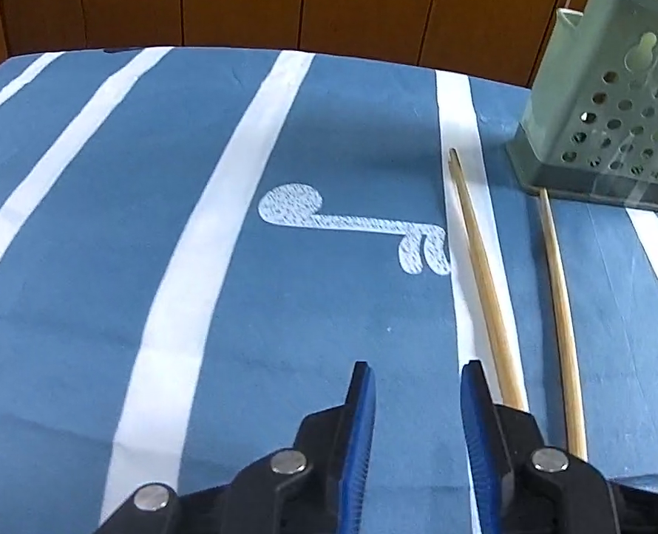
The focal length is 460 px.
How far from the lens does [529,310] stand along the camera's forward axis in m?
0.199

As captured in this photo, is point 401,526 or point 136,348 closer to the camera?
point 401,526

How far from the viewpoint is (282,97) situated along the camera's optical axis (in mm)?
309

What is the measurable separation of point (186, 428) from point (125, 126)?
0.215 meters

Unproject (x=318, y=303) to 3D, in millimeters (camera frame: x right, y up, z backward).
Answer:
(-5, -16, -197)

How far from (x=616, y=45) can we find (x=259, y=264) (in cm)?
20.7

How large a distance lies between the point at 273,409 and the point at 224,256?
80mm

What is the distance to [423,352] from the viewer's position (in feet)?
0.600

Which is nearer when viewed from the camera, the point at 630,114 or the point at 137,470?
the point at 137,470

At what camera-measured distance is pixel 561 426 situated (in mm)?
160

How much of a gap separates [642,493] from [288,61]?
1.202ft

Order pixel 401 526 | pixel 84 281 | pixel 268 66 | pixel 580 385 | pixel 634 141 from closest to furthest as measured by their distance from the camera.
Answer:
1. pixel 401 526
2. pixel 580 385
3. pixel 84 281
4. pixel 634 141
5. pixel 268 66

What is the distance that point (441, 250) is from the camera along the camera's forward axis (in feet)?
0.728

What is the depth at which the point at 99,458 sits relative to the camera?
0.476 ft

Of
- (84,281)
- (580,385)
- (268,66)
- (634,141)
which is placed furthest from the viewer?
(268,66)

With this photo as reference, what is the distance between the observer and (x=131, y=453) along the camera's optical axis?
0.148 metres

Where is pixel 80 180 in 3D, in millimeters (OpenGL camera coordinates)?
(-153, 50, -243)

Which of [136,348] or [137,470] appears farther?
[136,348]

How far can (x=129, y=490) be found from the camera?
0.139 metres

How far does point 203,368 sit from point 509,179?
210 millimetres

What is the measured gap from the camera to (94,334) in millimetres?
180

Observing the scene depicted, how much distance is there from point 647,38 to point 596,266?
0.428 ft

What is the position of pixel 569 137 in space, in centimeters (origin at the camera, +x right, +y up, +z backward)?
(13.5, 7.5, -22.6)
